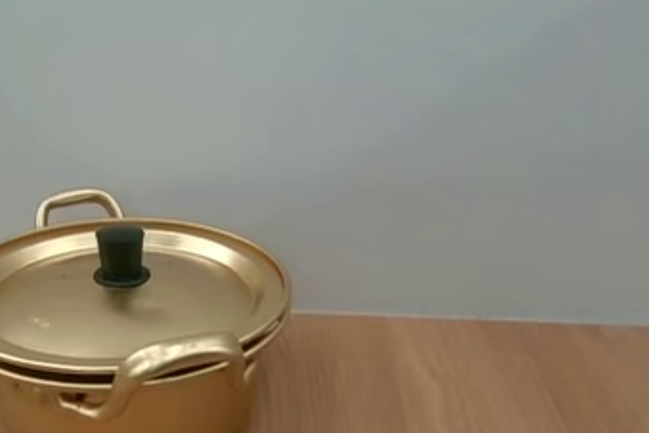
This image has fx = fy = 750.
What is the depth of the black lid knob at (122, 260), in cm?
36.9
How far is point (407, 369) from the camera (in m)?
0.445
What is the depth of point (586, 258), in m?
0.477
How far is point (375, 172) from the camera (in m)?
0.458
